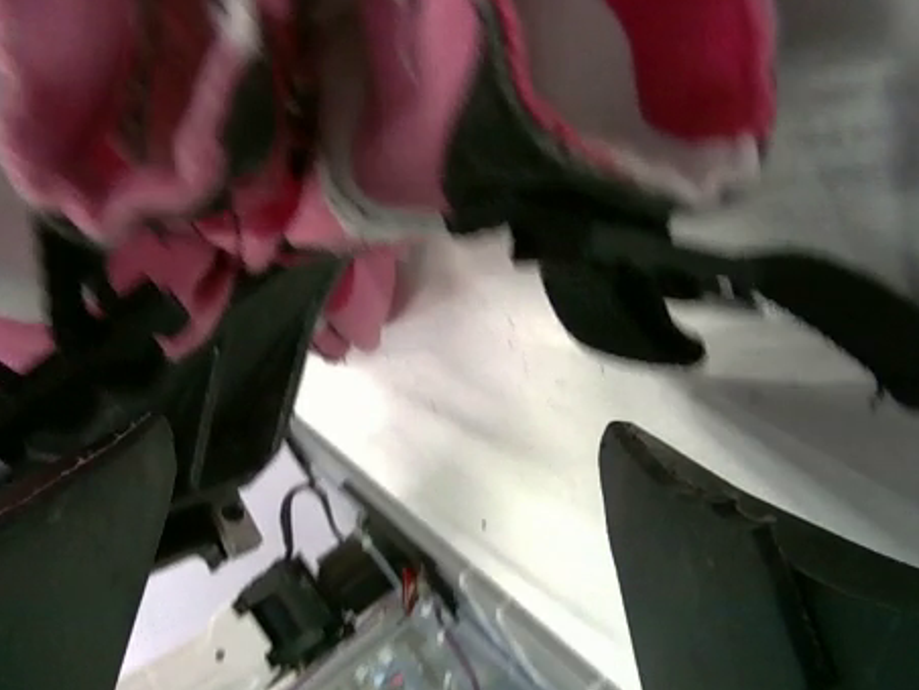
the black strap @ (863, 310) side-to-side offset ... 6 centimetres to the right
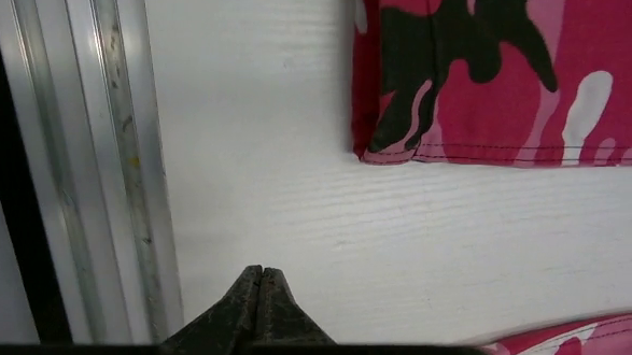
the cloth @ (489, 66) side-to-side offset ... 9 centimetres to the right
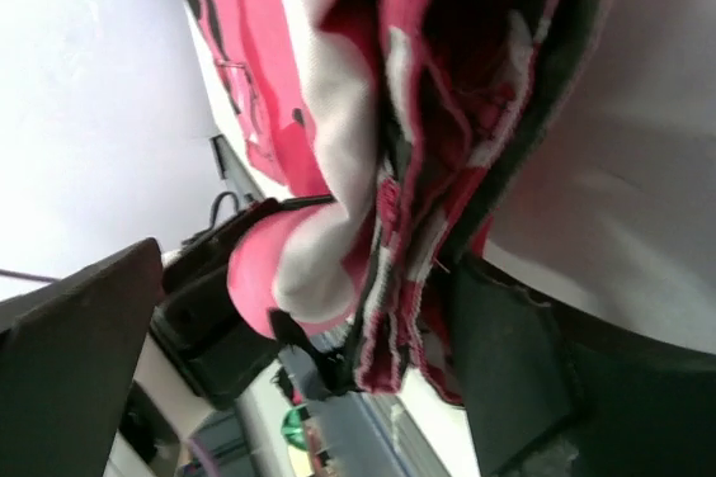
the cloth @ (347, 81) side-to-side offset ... 1 centimetre to the right
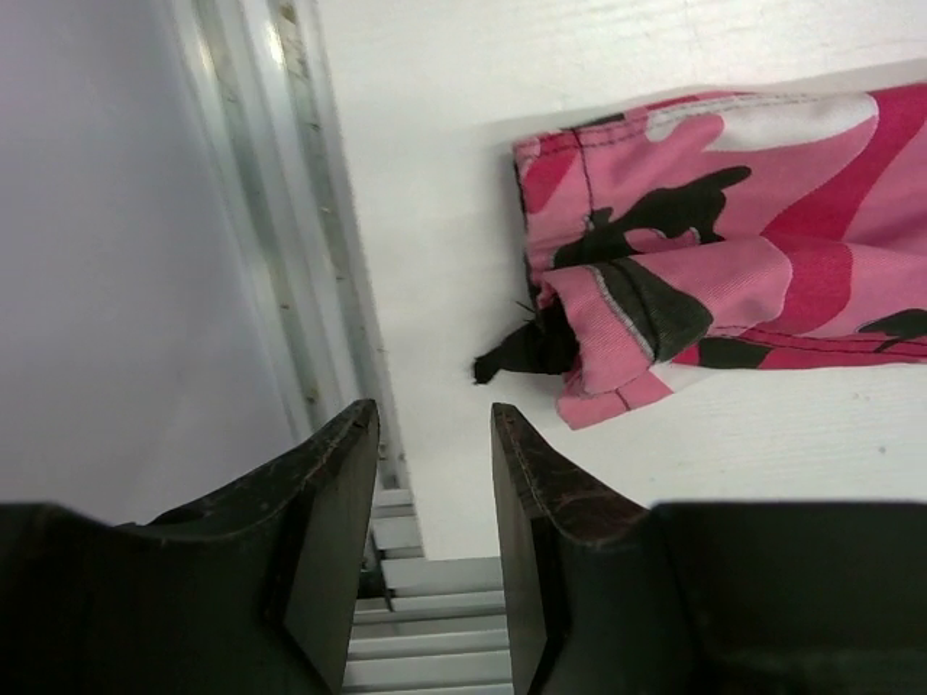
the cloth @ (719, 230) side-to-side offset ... 10 centimetres to the right
